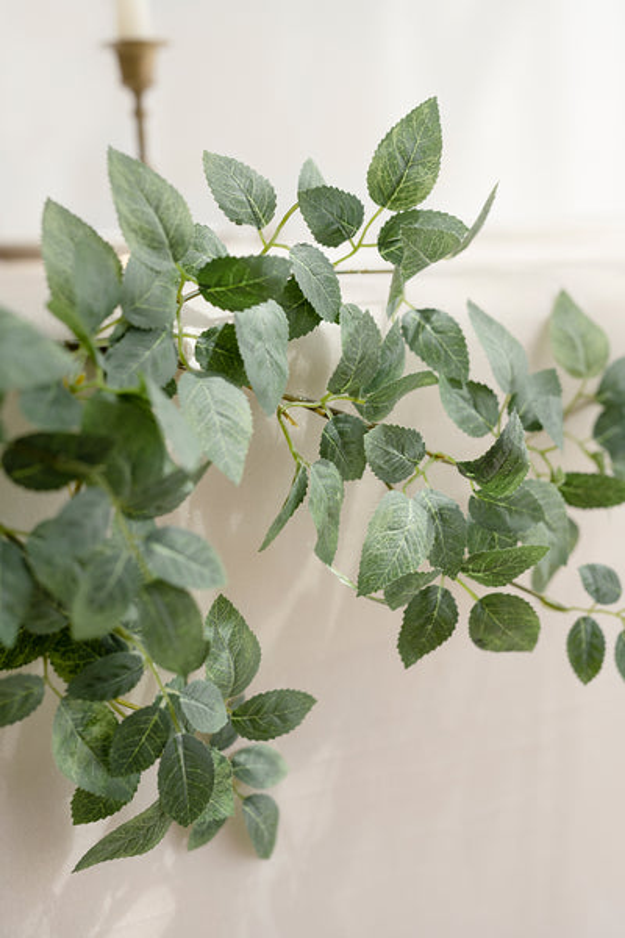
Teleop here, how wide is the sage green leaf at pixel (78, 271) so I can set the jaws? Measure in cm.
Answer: Close to 3.3 cm.
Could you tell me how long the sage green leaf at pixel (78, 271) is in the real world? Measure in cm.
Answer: About 5.9 cm.
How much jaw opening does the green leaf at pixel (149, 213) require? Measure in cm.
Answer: Around 3.1 cm, I'd say.
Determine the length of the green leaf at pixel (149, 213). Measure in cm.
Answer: Estimated 6.0 cm.
